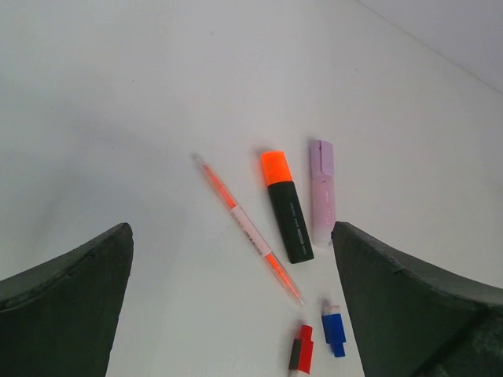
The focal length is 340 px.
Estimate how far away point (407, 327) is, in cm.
8.5
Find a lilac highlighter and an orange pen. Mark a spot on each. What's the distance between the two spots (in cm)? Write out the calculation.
Lilac highlighter: pixel (322, 170), depth ≈ 34.5 cm
Orange pen: pixel (218, 186), depth ≈ 29.6 cm
Offset in the image plane ≈ 10.5 cm
Depth offset = 34.5 - 29.6 = 4.9 cm
Distance = √(offset in the image plane² + depth offset²) = √(10.5² + 4.9²) = 11.6 cm
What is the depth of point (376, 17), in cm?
57.1
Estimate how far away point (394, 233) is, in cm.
37.2
